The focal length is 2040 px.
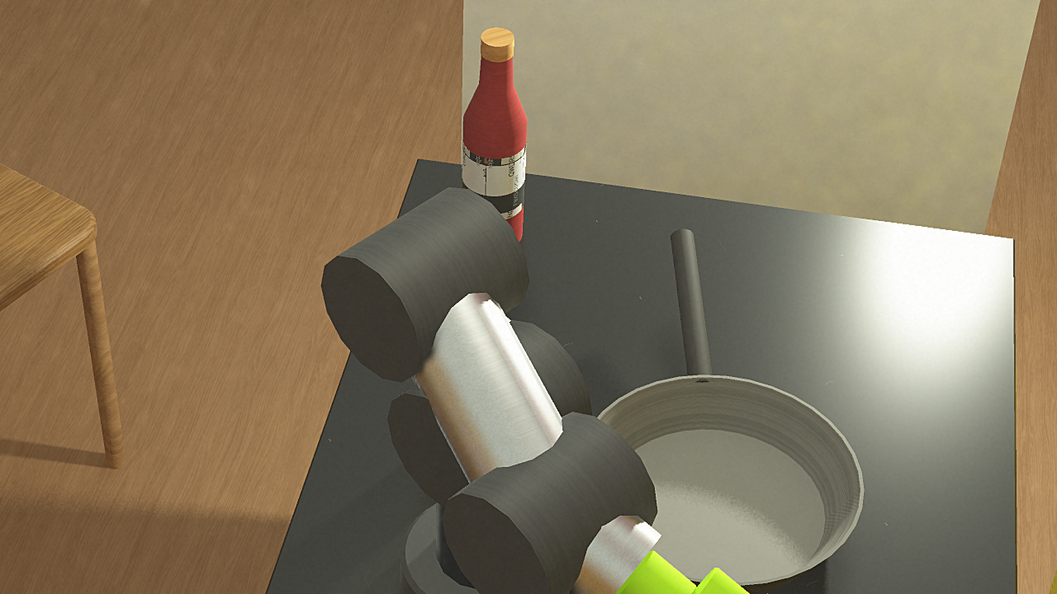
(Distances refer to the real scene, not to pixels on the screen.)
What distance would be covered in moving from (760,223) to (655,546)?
448mm

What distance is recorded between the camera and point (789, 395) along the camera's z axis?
1779 millimetres

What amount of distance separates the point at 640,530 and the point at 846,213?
104.8 cm

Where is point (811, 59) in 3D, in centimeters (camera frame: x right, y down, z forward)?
(31.5, -26.4, 227.2)

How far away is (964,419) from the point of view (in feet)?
6.00

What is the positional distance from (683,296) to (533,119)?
0.60 m

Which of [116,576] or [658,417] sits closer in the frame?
[658,417]

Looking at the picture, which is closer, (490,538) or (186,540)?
(490,538)

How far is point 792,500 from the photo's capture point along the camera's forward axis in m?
1.74

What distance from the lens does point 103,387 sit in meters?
2.88

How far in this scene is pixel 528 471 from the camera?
4.665ft

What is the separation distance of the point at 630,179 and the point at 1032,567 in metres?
0.94

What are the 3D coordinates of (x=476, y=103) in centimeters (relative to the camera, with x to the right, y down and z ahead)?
(-4.8, -17.8, 188.2)

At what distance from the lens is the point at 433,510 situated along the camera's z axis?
1.68 meters

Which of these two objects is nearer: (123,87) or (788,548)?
(788,548)

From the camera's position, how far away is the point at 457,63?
12.426 ft

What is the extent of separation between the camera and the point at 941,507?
1.75 m
